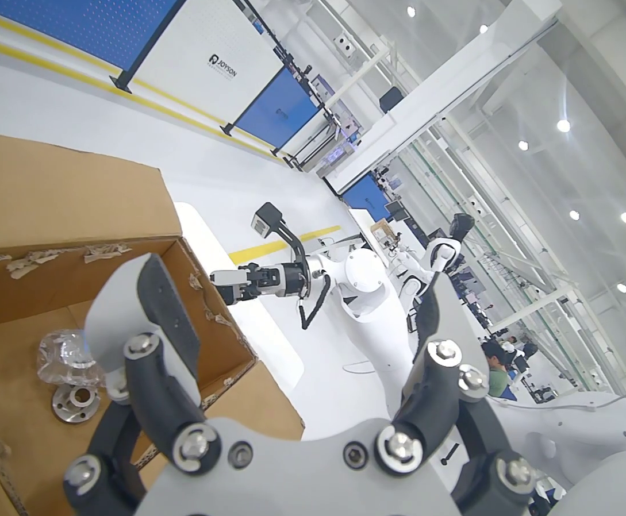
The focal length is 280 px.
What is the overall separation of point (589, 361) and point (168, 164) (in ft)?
28.173

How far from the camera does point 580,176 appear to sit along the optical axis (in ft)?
17.869

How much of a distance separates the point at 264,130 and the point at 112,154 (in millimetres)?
2540

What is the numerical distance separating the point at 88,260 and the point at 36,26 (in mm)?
2164

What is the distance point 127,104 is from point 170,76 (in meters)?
0.510

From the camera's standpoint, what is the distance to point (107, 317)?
0.076 m

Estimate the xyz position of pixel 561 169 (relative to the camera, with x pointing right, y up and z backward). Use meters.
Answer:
(5.223, 1.855, -5.716)

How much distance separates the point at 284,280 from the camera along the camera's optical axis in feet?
1.395

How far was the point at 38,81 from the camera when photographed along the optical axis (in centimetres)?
135.8

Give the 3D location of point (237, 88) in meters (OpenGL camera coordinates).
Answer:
(-0.784, 1.759, -2.777)

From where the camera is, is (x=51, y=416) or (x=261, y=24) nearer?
(x=51, y=416)

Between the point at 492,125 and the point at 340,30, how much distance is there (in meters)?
4.131

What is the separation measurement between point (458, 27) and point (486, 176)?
10.525 ft

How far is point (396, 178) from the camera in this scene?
23.714 ft

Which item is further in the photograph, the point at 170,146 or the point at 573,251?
the point at 573,251

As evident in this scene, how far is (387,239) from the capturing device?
8.475 ft

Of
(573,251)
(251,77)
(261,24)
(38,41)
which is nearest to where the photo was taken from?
(38,41)

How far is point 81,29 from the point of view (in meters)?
1.532

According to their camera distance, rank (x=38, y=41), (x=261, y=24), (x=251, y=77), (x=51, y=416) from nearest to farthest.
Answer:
(x=51, y=416) < (x=38, y=41) < (x=261, y=24) < (x=251, y=77)

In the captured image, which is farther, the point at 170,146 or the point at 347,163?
the point at 347,163

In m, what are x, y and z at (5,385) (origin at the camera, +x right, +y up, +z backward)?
(-0.360, -0.150, -0.277)

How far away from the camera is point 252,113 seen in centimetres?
329.6

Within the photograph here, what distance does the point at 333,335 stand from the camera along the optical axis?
97.71 inches
